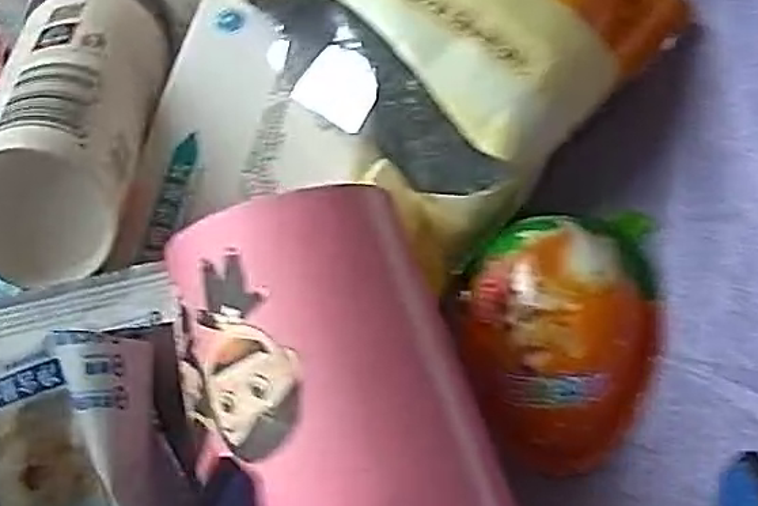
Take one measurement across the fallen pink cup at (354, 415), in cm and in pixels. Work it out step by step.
Real size ≈ 5.3 cm
Edge pixels: (204, 441), (471, 395)
Size in the image = √((471 - 204)² + (441 - 395)²) = 271 px
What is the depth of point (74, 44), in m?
0.20
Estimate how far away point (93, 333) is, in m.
0.17
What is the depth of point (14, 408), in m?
0.17
